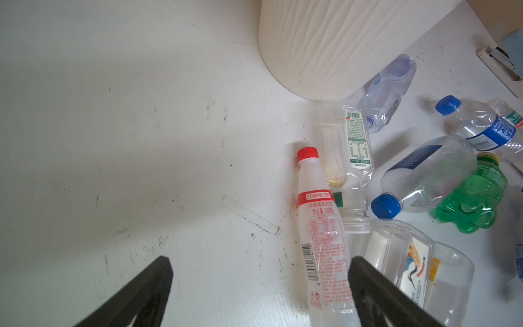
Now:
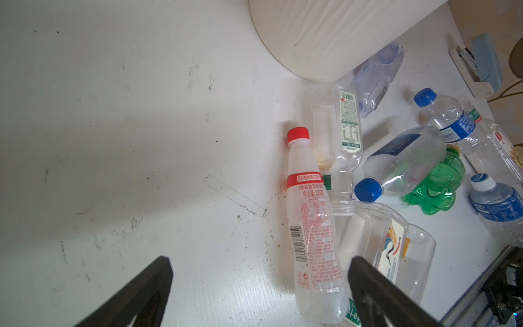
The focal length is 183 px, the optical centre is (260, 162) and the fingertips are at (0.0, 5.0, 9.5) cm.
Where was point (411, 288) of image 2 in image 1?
[445, 317]
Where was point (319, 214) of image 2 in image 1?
[328, 232]
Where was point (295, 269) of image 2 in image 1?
[308, 288]
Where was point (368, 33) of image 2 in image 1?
[367, 55]
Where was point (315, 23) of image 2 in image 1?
[314, 53]
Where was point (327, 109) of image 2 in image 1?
[335, 127]
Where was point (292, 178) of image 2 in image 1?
[302, 196]
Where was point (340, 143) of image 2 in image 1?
[348, 160]
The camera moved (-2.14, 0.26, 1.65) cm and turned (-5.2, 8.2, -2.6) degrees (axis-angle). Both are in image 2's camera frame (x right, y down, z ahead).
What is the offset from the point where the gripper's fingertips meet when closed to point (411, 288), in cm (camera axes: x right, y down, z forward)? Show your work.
In image 1: (445, 317)
Lens distortion: small
Without the rotation = (445, 317) rotated by (5.2, -8.2, 2.6) degrees = (384, 282)
Parallax in x = 384 − 411 = -27 px
Pixels from centre = 384 − 260 = 124 px
Depth = (focal length × move right − pixels from centre × move ahead) ÷ parallax = (183 × (-2.14) − 124 × 1.65) ÷ (-27) = (-391.62 − 204.6) ÷ (-27) = -596.22 ÷ (-27) = 22.1 cm
Right of the camera ≈ 18.3 cm
Down from the camera ≈ 14.3 cm
Offset = (right, down, depth) − fingertips = (18.3, 14.3, 22.1) − (0.0, 5.0, 9.5) = (18.3, 9.3, 12.6) cm
Between the fingers? no
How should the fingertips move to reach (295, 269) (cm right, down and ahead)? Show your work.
In image 1: (308, 288)
Lens distortion: small
Without the rotation = (308, 288) rotated by (5.2, -8.2, 2.6) degrees = (274, 264)
Parallax in x = 274 − 295 = -21 px
Pixels from centre = 274 − 260 = 14 px
Depth = (focal length × move right − pixels from centre × move ahead) ÷ parallax = (183 × (-2.14) − 14 × 1.65) ÷ (-21) = (-391.62 − 23.1) ÷ (-21) = -414.72 ÷ (-21) = 19.7 cm
Right of the camera ≈ 3.8 cm
Down from the camera ≈ 10.7 cm
Offset = (right, down, depth) − fingertips = (3.8, 10.7, 19.7) − (0.0, 5.0, 9.5) = (3.8, 5.7, 10.2) cm
Between the fingers? no
